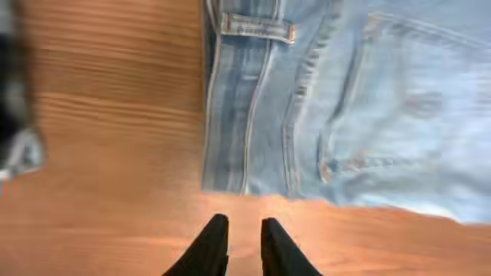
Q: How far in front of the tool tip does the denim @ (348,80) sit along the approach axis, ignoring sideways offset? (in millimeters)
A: About 146 mm along the axis.
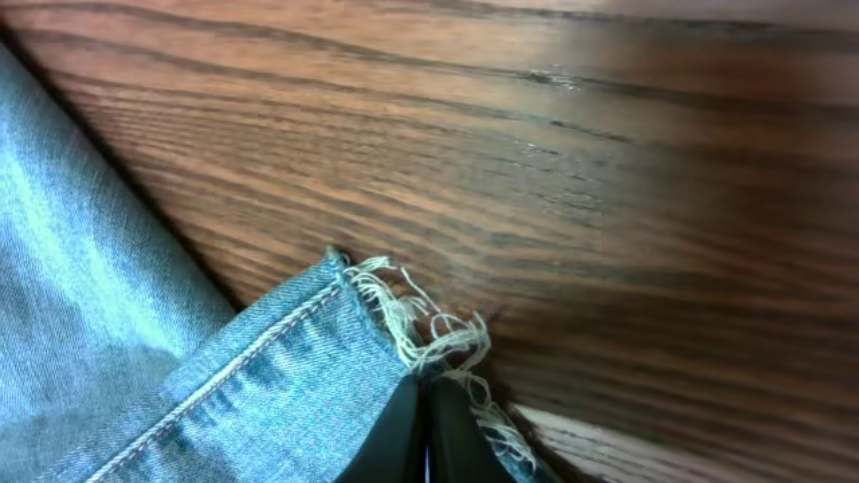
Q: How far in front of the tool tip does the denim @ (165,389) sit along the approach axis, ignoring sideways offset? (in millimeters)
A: About 19 mm along the axis.
